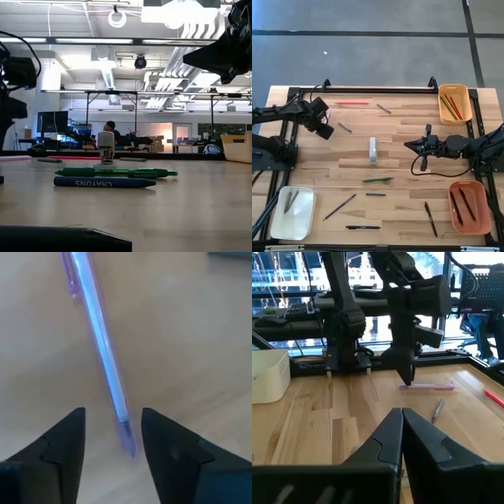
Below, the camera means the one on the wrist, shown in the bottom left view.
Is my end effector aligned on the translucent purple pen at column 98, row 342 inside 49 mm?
yes
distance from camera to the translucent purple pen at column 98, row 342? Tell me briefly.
Maybe 115 mm.
